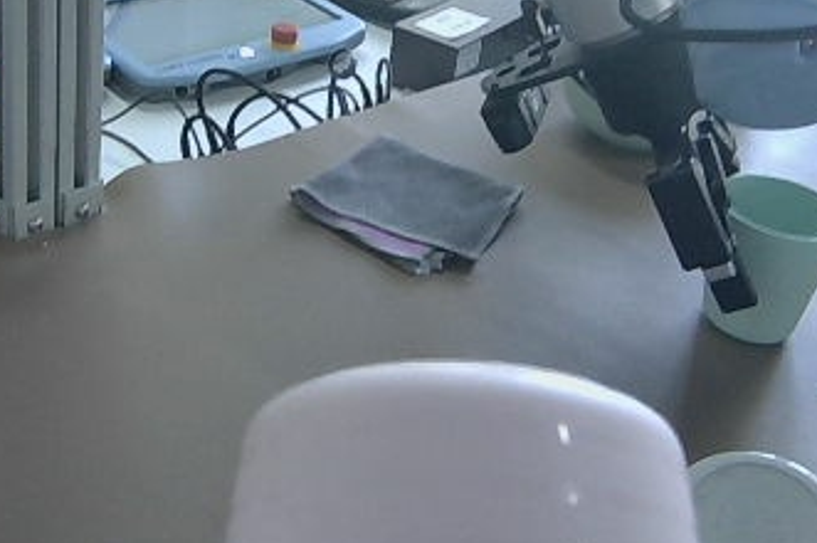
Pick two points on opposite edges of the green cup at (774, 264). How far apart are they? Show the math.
Real span ≈ 10.2 cm
Opposite edges: (759, 341), (791, 182)
Span in pixels = √((791 − 759)² + (341 − 182)²) = 162 px
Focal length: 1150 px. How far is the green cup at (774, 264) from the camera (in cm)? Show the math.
Depth = focal length × real span / span in pixels = 1150 × 10.2 / 162 = 72.4 cm
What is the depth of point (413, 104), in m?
0.96
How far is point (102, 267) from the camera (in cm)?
69.4
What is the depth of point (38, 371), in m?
0.60
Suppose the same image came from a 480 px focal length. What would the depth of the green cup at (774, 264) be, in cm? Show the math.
Depth = focal length × real span / span in pixels = 480 × 10.2 / 162 = 30.2 cm
